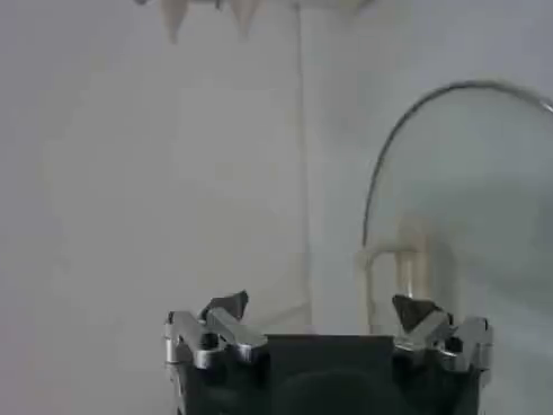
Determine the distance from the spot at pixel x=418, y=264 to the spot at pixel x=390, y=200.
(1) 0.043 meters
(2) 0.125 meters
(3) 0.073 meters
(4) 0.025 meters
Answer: (3)
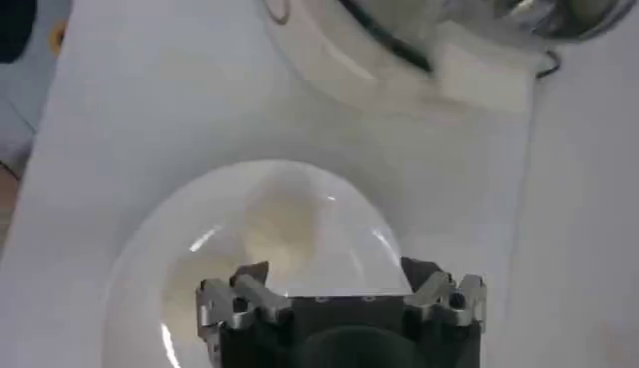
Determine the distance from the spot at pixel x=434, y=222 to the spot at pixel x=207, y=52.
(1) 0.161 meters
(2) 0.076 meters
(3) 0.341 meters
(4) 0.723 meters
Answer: (3)
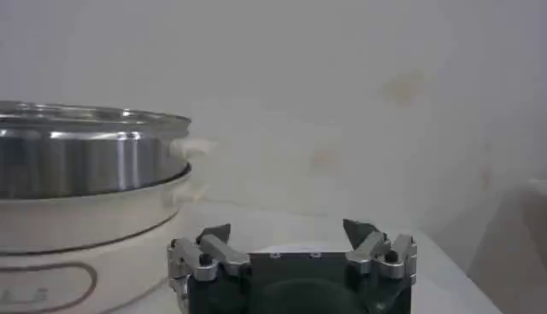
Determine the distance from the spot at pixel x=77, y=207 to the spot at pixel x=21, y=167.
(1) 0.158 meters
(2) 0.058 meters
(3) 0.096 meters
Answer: (2)
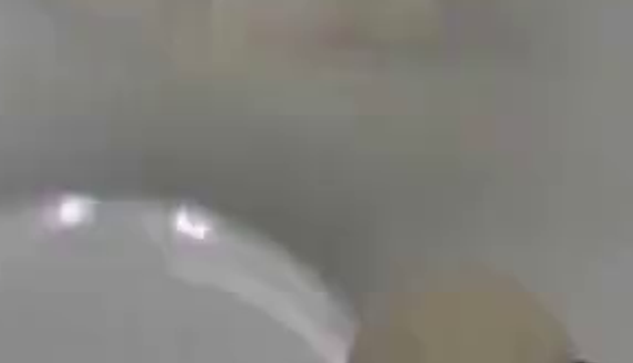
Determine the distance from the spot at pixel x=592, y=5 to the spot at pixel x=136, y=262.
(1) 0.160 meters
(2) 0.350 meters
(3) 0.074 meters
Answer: (2)
